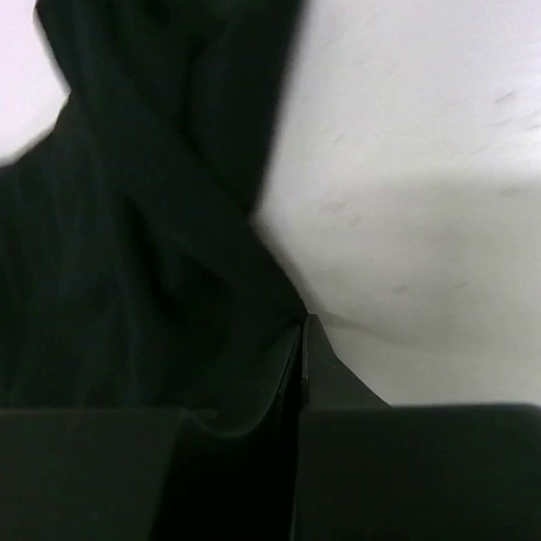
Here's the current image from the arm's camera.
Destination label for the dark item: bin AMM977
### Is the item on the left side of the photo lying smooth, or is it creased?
It is creased, with several visible folds.

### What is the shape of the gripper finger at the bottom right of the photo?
It appears as a broad, flat-topped block with straight edges.

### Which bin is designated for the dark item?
Bin AMM977

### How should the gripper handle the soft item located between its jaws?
It should pinch the item gently but securely and move it slowly, so that it neither slips nor snags.

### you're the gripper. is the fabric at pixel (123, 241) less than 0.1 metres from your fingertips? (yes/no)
Yes.

